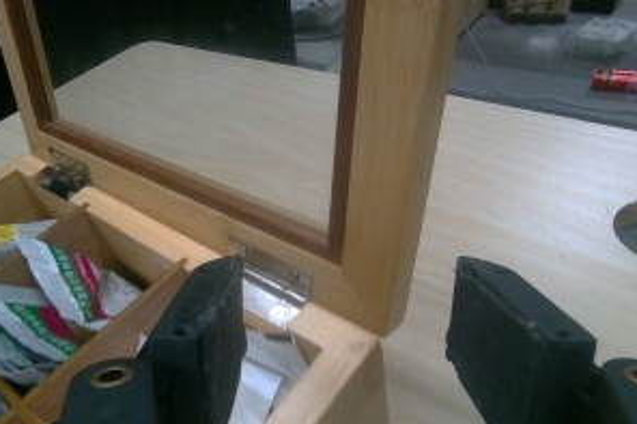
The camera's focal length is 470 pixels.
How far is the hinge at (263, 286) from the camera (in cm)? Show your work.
True span ≈ 1.9 cm
Opposite edges: (251, 312), (276, 259)
Apparent span = √((276 − 251)² + (312 − 259)²) = 59 px
Distance from the camera = focal length × true span / apparent span = 470 × 1.9 / 59 = 15.1 cm
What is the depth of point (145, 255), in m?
0.195
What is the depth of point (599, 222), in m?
0.250
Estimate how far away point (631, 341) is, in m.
0.203
